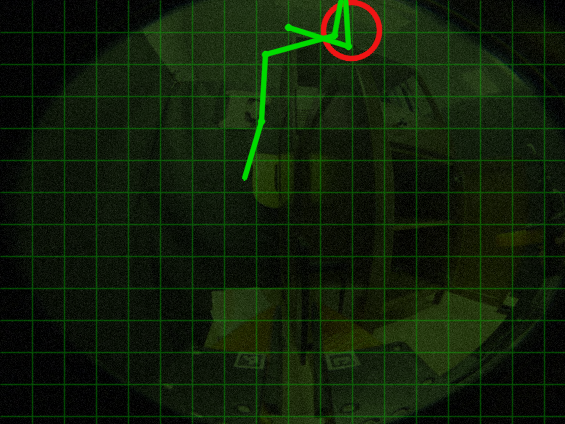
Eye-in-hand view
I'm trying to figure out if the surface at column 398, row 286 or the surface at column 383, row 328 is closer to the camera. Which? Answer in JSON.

{"result": "surface at column 383, row 328"}

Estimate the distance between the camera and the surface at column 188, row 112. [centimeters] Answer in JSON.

{"result_cm": 15.0}

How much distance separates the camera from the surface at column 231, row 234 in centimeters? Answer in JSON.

{"result_cm": 17.4}

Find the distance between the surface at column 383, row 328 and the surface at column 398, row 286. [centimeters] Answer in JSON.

{"result_cm": 3.7}

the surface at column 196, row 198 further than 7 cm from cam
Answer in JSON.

{"result": true}

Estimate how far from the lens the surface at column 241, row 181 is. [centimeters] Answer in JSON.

{"result_cm": 17.4}

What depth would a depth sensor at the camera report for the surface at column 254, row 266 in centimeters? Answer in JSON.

{"result_cm": 18.2}

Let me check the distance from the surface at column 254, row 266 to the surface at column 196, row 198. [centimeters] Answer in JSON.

{"result_cm": 9.4}

